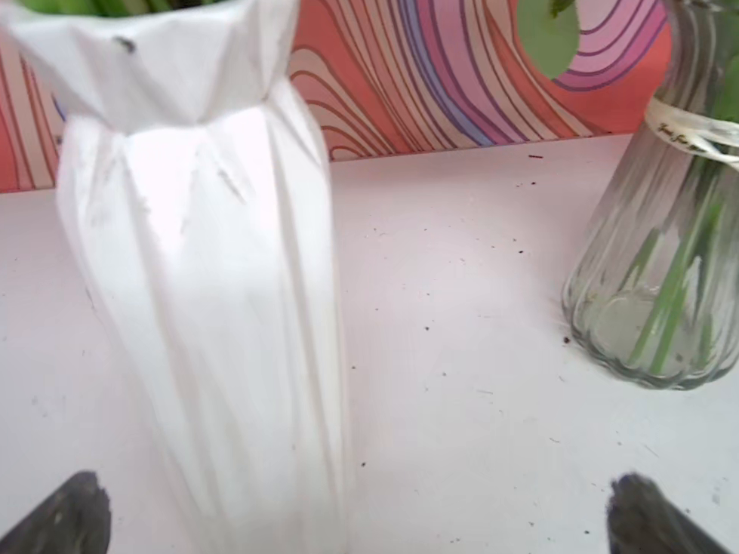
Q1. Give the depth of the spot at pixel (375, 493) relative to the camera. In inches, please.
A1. 11.0 in from the camera.

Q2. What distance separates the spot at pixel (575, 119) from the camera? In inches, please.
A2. Roughly 22.6 in.

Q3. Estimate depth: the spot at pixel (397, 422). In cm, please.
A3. Maybe 30.7 cm.

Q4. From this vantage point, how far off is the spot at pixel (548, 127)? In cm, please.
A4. The camera is 57.4 cm from the spot at pixel (548, 127).

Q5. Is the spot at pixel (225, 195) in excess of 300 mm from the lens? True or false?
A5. false

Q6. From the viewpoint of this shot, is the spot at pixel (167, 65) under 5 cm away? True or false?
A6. false

